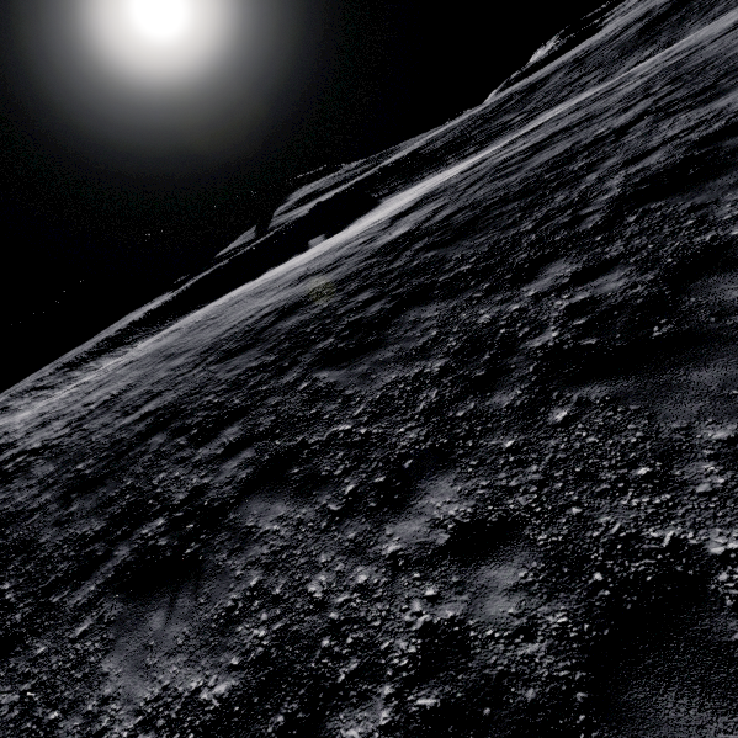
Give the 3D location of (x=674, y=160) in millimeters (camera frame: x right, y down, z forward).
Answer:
(5293, -3620, 6878)

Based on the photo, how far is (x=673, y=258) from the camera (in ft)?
16.2

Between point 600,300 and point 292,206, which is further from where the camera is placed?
point 292,206

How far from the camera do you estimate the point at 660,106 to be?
371 inches

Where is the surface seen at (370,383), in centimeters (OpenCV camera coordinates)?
(1, 21, 590)

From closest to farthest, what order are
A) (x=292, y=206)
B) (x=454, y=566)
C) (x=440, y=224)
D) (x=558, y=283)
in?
1. (x=454, y=566)
2. (x=558, y=283)
3. (x=440, y=224)
4. (x=292, y=206)

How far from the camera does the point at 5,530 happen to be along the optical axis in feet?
24.8

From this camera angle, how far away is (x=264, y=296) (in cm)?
1384

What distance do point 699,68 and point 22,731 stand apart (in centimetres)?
1773

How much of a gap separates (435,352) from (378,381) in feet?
3.04

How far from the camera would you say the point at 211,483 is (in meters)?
5.71

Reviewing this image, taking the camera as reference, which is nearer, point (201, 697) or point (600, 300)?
point (201, 697)

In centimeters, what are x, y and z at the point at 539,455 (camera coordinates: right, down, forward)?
(157, 80, 369)

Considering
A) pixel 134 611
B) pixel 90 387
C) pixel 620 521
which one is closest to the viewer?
pixel 620 521

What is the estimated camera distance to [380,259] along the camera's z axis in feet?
34.2

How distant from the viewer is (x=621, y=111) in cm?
1081

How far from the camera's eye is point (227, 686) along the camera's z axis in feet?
10.8

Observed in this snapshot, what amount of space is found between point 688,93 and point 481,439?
1079 cm

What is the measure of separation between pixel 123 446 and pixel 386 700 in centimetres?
763

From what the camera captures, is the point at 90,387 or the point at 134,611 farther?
the point at 90,387

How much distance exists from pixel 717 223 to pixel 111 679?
8561mm

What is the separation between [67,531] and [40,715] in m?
3.22

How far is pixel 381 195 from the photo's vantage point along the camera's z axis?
95.8ft
